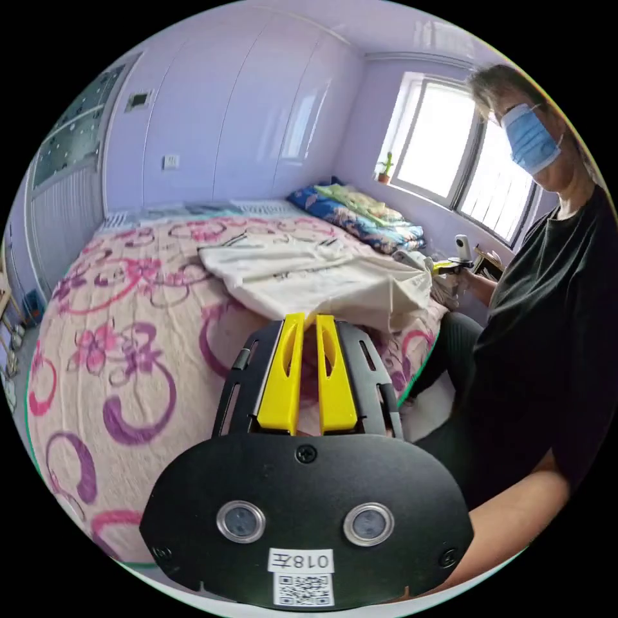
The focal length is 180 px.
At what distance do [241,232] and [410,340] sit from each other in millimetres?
847

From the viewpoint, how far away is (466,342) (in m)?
0.556

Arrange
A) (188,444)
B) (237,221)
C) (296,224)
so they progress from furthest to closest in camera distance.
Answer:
1. (296,224)
2. (237,221)
3. (188,444)

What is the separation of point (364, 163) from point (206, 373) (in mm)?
2418

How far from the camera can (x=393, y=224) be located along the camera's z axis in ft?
4.181

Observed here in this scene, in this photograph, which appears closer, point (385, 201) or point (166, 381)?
point (166, 381)

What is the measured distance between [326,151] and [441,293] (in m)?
2.083

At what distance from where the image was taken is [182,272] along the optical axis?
45.7 cm

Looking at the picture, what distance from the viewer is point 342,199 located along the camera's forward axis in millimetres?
1449

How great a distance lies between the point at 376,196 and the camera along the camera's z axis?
5.487ft

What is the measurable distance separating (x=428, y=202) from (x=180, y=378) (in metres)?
2.120

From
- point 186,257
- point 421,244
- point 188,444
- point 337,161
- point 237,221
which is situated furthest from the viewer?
point 337,161

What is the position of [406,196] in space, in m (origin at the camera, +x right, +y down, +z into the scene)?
(0.974, -1.200, 1.469)

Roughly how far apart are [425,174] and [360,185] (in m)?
0.754

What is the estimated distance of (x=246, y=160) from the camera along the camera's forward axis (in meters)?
1.263

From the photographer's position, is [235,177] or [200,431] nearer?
[200,431]

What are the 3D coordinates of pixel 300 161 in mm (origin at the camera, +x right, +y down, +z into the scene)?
(-122, -1682, 1580)

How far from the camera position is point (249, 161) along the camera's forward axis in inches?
50.45

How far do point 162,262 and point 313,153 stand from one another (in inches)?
81.76

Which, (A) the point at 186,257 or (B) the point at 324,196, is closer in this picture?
(A) the point at 186,257

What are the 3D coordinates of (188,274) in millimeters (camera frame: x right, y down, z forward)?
(-365, -118, 459)

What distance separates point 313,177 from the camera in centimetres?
181.6

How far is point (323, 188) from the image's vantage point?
159.5cm
